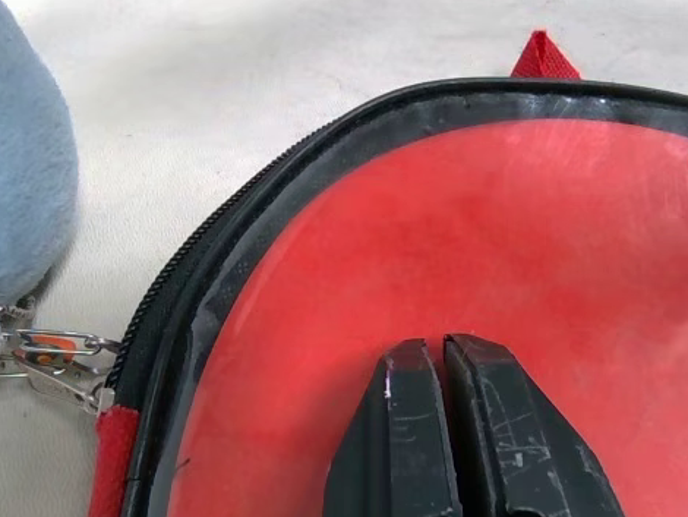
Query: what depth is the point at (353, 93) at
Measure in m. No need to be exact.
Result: 0.18 m
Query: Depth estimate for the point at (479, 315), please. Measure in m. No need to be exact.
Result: 0.11 m
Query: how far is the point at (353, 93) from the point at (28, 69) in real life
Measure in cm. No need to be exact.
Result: 9 cm
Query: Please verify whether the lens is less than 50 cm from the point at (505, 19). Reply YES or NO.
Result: YES
